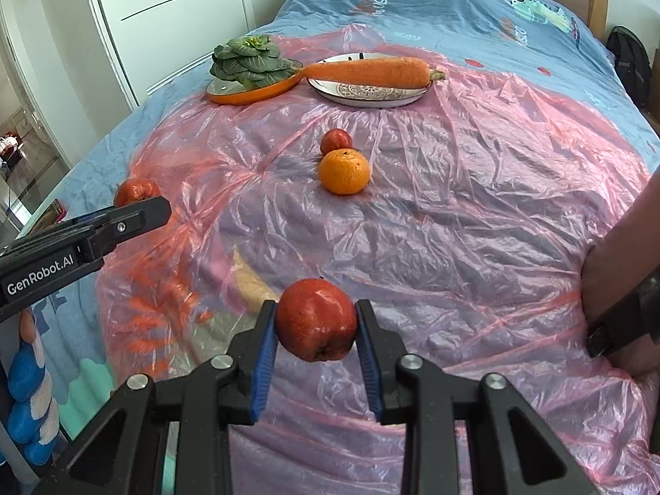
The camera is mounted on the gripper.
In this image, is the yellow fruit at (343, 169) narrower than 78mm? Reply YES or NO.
YES
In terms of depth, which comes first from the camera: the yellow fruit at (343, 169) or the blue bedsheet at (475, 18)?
the yellow fruit
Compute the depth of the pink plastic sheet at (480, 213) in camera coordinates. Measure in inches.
about 8in
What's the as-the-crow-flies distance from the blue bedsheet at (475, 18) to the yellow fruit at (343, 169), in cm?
about 94cm
